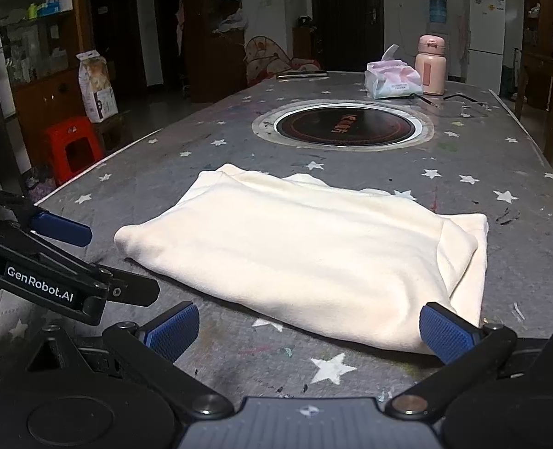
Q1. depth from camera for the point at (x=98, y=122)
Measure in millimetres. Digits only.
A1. 1983

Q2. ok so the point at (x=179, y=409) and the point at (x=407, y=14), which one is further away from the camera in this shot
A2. point at (x=407, y=14)

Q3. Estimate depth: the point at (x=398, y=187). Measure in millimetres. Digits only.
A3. 353

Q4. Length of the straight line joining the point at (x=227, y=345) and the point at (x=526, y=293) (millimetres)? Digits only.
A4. 218

